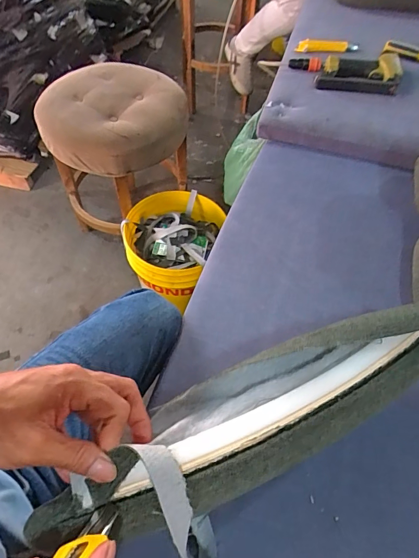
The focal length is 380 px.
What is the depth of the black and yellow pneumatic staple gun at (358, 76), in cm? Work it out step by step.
Endpoints: (318, 74), (402, 74)
Real size ~ 19.2 cm
Apparent size = 402 - 318 = 84 px
Depth = focal length * real size / apparent size = 380 * 19.2 / 84 = 86.9 cm
